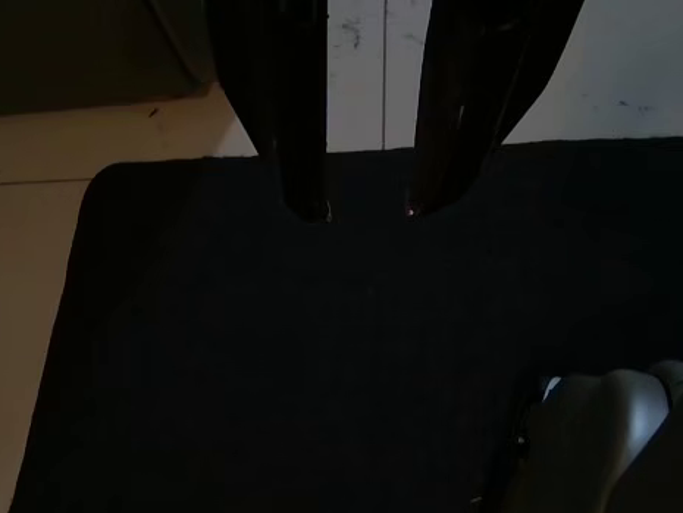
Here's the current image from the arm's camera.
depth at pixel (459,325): 0.602 meters
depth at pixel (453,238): 0.641 meters
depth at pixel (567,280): 0.602 meters
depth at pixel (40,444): 0.634 meters
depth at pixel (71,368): 0.666 meters
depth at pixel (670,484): 0.168 meters
